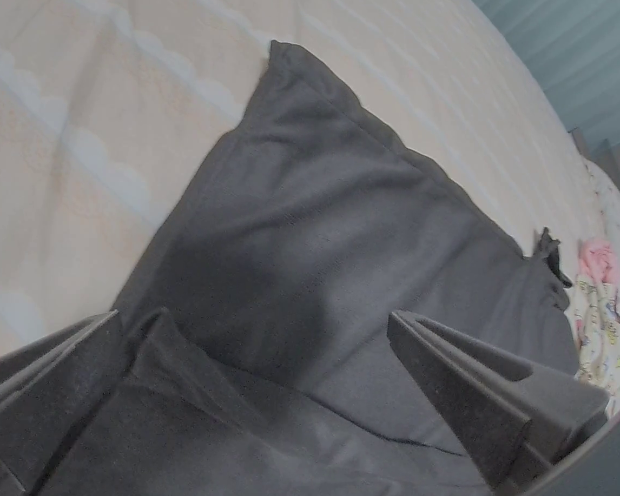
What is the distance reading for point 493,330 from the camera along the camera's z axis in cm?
25.1

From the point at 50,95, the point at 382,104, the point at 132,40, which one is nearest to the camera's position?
the point at 50,95

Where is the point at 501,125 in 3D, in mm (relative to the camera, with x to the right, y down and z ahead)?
(330, -183, 405)

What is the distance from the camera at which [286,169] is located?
15.0cm

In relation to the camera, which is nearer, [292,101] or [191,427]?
[191,427]

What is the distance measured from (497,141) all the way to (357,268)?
360 millimetres

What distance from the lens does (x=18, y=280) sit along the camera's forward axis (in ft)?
0.267

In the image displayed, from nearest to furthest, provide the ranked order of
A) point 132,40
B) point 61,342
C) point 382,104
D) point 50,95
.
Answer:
1. point 61,342
2. point 50,95
3. point 132,40
4. point 382,104

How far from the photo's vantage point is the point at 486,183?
0.307 meters

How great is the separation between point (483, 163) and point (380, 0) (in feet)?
0.849

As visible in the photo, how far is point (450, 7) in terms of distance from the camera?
495 millimetres

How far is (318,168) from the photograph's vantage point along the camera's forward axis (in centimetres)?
16.2

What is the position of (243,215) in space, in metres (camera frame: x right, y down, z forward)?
(-0.033, -0.015, 0.136)

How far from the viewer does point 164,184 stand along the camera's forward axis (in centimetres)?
12.3

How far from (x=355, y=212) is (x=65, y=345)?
155mm

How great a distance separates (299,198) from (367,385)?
0.115 meters

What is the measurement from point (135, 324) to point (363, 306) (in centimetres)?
11.9

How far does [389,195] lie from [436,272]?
0.068 m

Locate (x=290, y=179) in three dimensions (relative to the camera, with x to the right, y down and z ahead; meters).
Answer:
(-0.010, -0.037, 0.151)

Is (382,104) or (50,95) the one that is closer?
(50,95)

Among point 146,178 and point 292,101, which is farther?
point 292,101

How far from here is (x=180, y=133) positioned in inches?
5.12

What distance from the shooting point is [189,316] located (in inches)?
4.61
